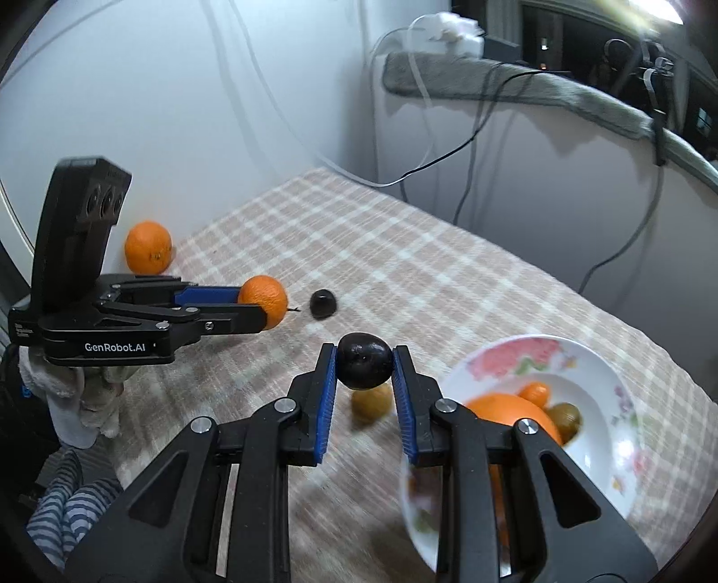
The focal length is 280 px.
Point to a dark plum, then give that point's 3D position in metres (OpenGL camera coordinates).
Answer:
(363, 365), at (0.001, -0.034, -0.109)

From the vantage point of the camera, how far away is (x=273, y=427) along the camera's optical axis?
0.068 metres

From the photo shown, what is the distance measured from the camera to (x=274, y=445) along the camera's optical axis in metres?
0.061

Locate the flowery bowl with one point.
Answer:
[597, 372]

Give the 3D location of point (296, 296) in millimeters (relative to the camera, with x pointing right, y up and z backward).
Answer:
(-61, -12, -254)

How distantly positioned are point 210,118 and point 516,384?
0.451 meters

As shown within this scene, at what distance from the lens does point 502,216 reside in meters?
0.409

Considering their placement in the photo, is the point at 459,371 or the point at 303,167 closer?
the point at 459,371

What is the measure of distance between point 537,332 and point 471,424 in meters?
0.179

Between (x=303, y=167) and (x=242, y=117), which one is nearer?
(x=242, y=117)

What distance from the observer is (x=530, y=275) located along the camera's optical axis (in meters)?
0.246

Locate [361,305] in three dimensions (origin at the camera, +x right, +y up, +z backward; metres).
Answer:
(0.000, -0.019, -0.241)

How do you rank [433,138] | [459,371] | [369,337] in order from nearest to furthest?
[369,337], [459,371], [433,138]

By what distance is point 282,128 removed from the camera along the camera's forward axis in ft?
1.235

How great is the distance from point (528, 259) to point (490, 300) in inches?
9.93

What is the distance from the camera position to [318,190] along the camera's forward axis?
39.1 cm

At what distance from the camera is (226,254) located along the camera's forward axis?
0.308 metres

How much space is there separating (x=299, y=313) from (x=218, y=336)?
0.081 m

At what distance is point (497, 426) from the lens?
0.070m
